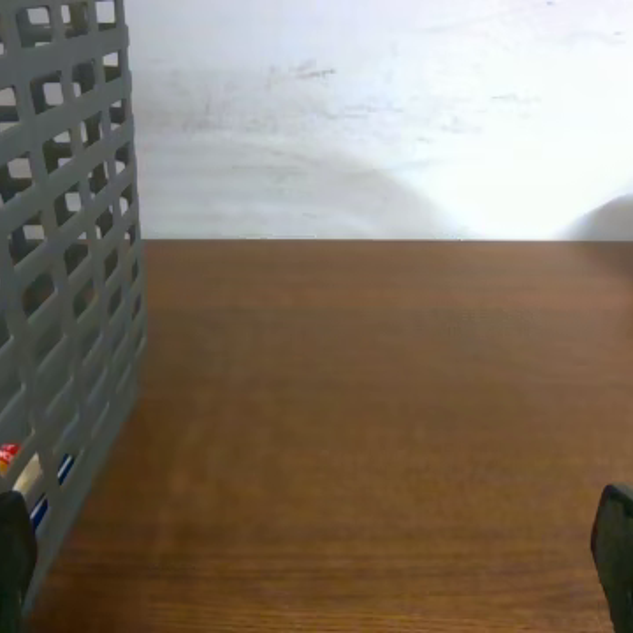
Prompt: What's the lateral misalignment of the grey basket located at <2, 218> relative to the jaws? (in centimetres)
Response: The sideways correction needed to align the end effector with the grey basket located at <2, 218> is 10.4 centimetres left.

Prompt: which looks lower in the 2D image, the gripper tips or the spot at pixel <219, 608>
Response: The spot at pixel <219, 608> is lower in the 2D image.

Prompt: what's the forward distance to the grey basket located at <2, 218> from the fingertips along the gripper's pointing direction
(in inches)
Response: Depth-wise, along the approach, the grey basket located at <2, 218> lies in front of the fingers by 4.4 inches.

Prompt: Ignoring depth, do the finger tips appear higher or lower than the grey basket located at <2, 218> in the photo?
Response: The finger tips are lower in the photo.

